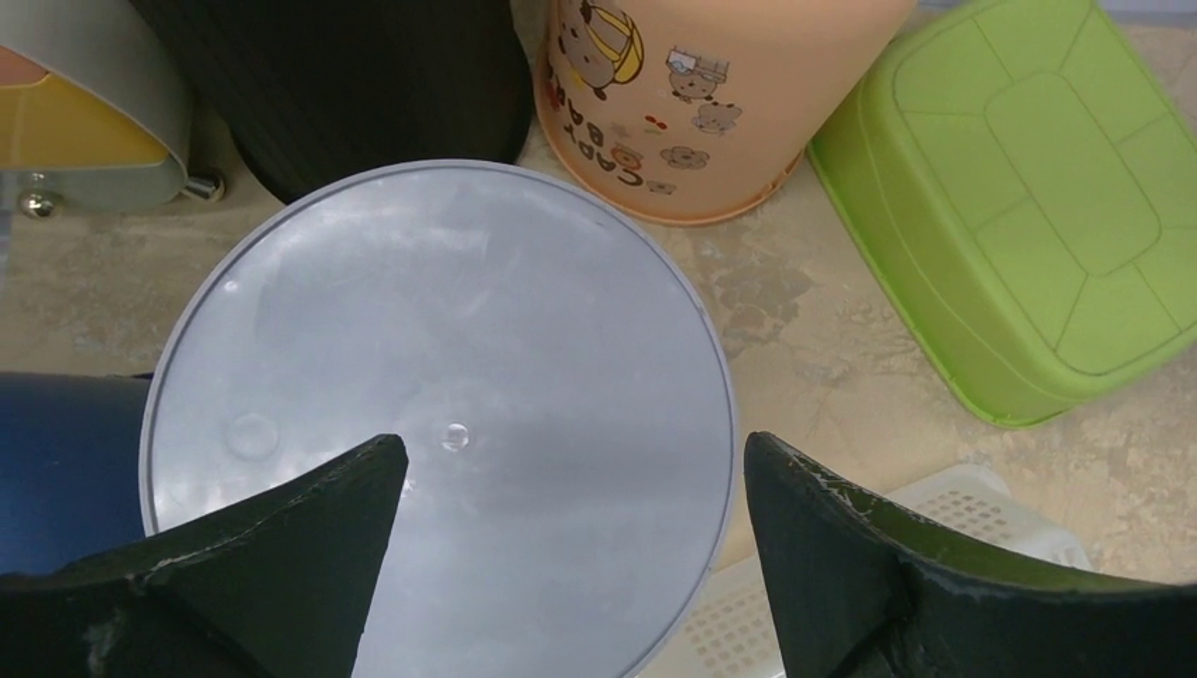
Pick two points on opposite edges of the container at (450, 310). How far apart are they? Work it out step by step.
Physical size ≈ 19.0 cm
Edges: (146, 419), (733, 419)
Size in the image = 733 - 146 = 587 px
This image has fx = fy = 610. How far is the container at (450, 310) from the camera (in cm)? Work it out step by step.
Distance from the camera = focal length · physical size / size in the image = 610 · 19.0 / 587 = 19.7 cm
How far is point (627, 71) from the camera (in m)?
0.341
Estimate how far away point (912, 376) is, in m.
0.511
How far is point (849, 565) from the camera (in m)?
0.089
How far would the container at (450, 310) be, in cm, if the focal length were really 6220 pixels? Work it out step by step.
Distance from the camera = focal length · physical size / size in the image = 6220 · 19.0 / 587 = 201.3 cm
